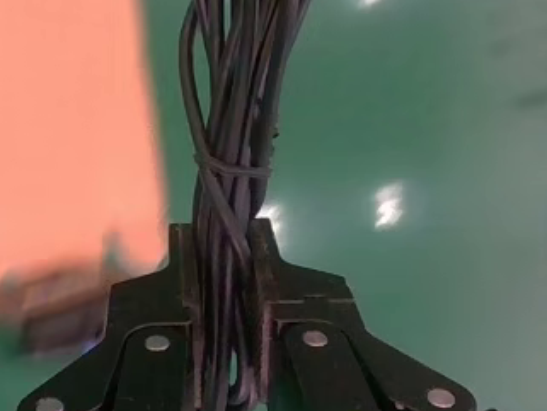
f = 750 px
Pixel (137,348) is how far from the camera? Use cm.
About 11.1 cm.

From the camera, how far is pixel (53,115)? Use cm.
About 48.8 cm.

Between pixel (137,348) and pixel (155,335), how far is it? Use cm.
About 0.5 cm.

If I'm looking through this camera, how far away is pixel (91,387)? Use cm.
About 10.3 cm.

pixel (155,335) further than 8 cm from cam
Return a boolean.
True

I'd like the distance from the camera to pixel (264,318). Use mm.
About 125 mm.

